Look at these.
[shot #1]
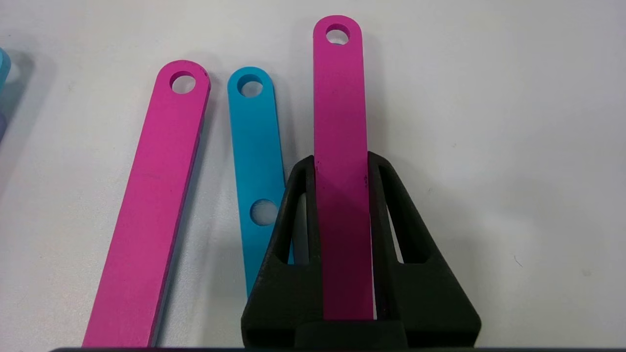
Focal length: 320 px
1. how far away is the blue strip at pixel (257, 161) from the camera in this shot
12.0cm.
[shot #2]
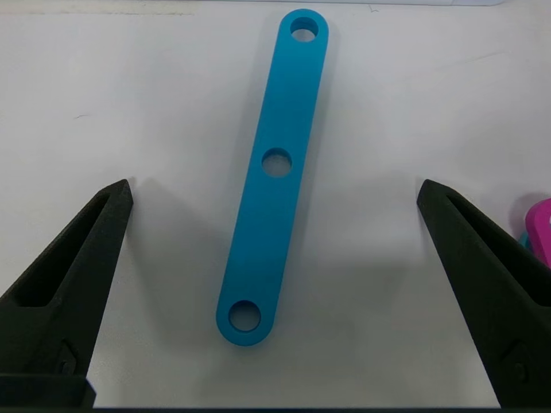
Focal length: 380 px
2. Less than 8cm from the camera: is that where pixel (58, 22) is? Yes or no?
No.
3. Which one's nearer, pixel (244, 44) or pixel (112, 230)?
Pixel (112, 230).
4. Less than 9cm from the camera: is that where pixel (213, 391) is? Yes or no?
No.
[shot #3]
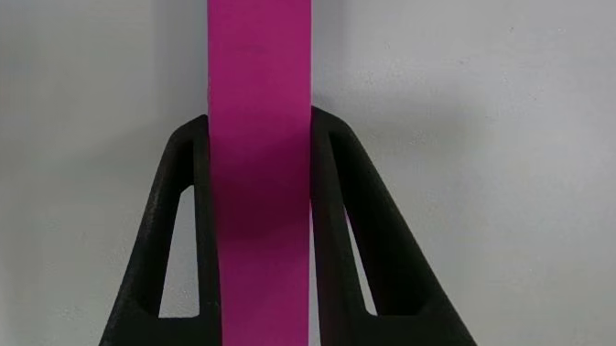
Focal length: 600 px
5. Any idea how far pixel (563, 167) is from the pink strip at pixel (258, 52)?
8.0cm.
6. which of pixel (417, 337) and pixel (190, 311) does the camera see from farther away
Pixel (190, 311).
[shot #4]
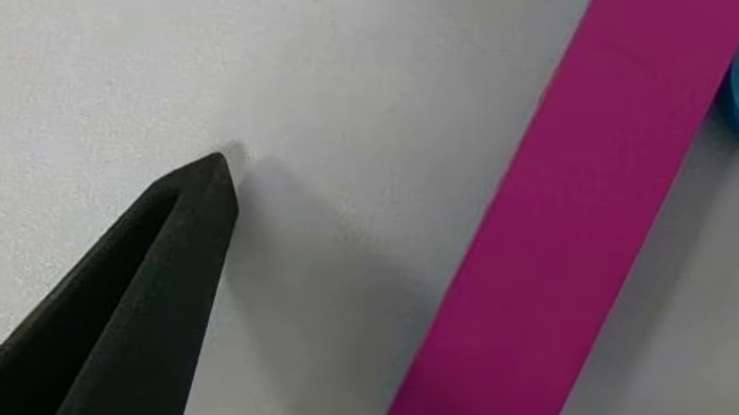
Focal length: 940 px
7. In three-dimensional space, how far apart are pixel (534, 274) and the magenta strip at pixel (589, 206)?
1.1cm.
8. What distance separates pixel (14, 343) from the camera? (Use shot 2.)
6.5cm.
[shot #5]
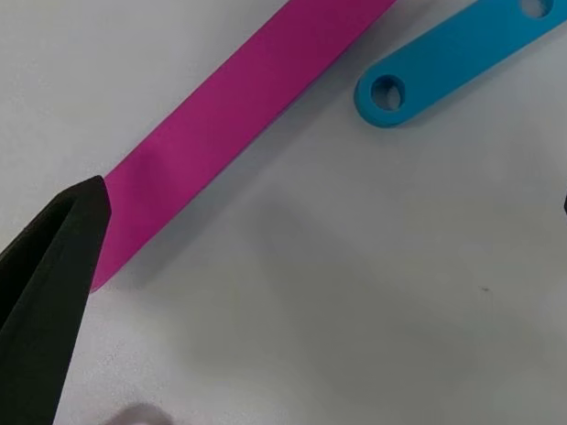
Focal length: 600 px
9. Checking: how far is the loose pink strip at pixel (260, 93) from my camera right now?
16.1cm.
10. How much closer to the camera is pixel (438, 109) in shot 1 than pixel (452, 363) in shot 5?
4.2cm.
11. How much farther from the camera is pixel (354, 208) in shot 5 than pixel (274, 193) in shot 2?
4.9cm.
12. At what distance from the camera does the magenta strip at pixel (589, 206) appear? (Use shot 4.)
11.6cm.
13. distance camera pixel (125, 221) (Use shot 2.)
11.9cm.
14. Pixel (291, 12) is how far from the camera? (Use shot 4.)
13.7cm.
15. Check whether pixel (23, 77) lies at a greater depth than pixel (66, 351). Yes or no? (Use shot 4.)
Yes.
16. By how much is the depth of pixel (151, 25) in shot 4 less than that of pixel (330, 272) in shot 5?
3.6cm.
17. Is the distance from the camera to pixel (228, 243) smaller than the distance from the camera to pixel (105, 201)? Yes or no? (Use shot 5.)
No.
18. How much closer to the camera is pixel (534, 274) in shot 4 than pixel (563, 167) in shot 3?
3.3cm.
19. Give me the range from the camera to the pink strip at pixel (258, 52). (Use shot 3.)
11.3cm.
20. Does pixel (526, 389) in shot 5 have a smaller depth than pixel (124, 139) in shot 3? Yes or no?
No.
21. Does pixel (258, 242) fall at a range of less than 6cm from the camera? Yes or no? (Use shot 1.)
No.
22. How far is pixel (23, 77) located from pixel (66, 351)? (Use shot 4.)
5.4cm.
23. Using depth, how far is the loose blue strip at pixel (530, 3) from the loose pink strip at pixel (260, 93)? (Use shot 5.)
8.5cm.
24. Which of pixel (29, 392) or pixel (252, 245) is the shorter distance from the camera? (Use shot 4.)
Pixel (29, 392).
